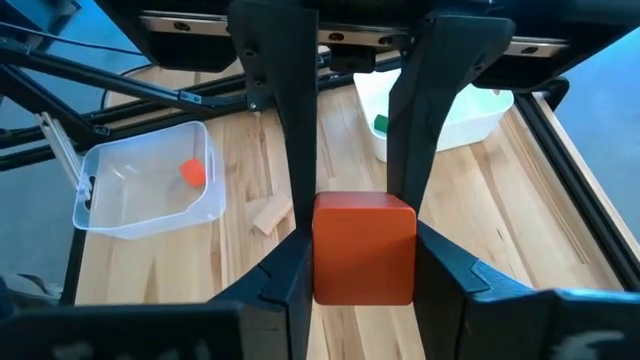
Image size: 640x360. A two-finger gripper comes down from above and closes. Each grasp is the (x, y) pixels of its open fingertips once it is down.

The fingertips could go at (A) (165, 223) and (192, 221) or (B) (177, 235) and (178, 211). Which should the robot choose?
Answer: B

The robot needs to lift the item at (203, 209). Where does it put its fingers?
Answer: [[189, 200], [196, 230]]

